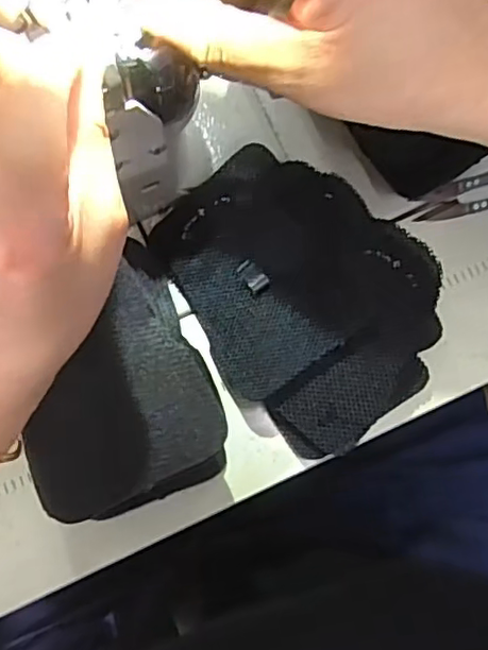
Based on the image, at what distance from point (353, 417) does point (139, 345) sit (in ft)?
0.429

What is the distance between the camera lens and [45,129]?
174mm

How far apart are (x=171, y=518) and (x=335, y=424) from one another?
0.108m

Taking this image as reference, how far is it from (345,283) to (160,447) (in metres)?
0.146

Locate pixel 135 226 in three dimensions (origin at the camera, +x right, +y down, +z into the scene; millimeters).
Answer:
(-65, -58, 379)

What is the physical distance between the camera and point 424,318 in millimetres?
373

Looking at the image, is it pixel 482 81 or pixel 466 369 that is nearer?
pixel 482 81

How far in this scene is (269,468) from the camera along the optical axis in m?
0.372

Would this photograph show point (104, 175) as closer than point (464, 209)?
Yes

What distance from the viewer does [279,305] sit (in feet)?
1.174

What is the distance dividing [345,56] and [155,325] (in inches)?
5.80

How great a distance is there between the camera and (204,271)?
36.9 centimetres

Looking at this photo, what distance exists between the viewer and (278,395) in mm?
357

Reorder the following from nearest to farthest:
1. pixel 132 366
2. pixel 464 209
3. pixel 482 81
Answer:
pixel 482 81, pixel 132 366, pixel 464 209

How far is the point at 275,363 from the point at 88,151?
0.600 ft

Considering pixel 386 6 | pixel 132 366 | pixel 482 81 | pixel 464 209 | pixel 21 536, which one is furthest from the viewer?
pixel 464 209

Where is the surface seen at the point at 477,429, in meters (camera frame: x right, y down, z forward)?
(0.183, 0.082, 0.510)

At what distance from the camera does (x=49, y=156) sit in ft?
0.574

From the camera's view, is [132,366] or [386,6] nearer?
[386,6]

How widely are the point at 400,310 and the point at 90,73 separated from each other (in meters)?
0.225

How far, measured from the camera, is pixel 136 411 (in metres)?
0.290

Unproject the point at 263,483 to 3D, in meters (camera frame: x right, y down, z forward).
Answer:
(0.011, 0.092, 0.370)

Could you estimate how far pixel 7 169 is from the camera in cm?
16.9
